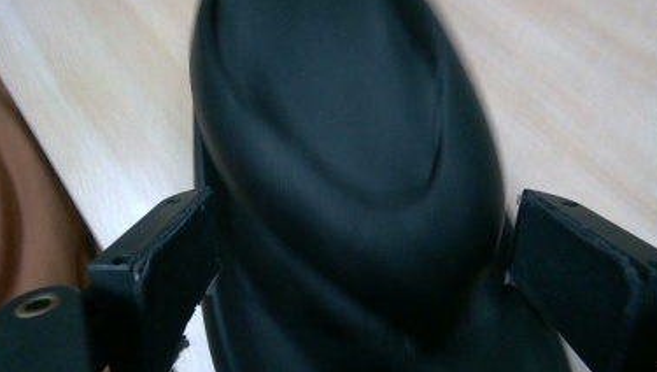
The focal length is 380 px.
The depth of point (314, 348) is 5.0 in.
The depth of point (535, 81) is 7.0 in.
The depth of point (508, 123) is 6.7 in.
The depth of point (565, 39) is 7.3 in.
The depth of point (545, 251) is 3.3 in.
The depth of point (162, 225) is 3.0 in.
